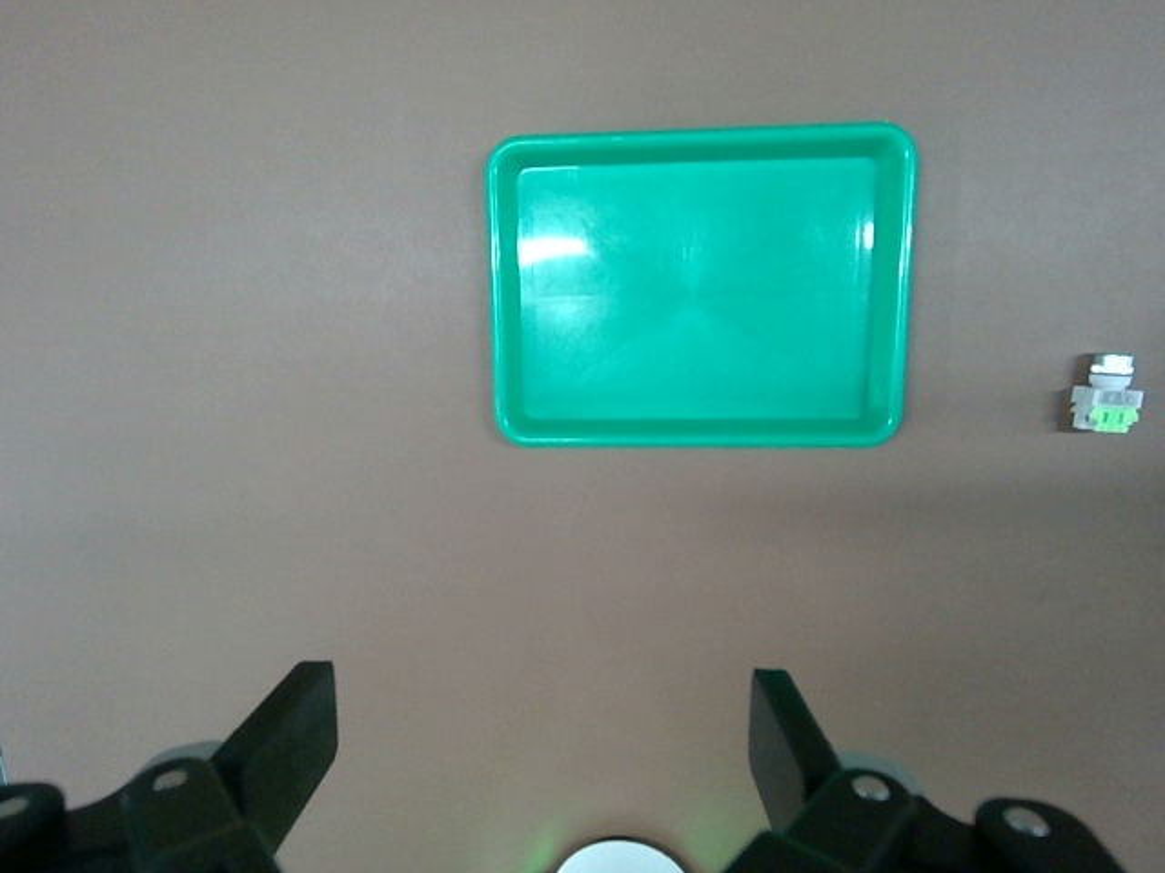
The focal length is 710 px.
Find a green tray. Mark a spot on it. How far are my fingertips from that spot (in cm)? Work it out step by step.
Where the fingertips would meet: pixel (544, 710), depth ≈ 16.4 cm
Green tray: pixel (701, 282), depth ≈ 59.0 cm
Forward = object depth - fingertip depth = 59.0 - 16.4 = 42.6 cm
Right of the fingertips ≈ 10.5 cm
Down from the fingertips ≈ -19.7 cm
Distance = sqrt(forward^2 + right^2 + down^2) = sqrt(42.6^2 + 10.5^2 + (-19.7)^2) = 48.1 cm
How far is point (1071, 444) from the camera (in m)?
0.591
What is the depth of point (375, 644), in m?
0.679
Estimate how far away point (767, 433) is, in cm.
59.0
